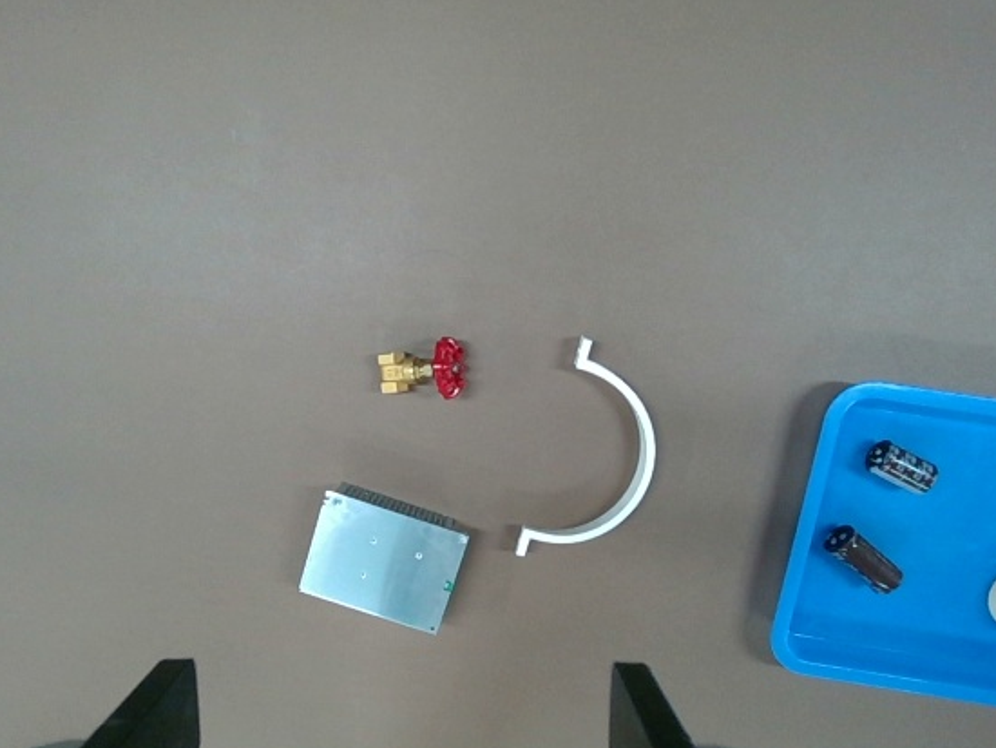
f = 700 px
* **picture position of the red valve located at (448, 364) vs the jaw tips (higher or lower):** higher
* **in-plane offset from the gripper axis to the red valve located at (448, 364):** 0.4 in to the right, 3.3 in up
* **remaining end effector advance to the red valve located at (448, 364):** 16.5 in
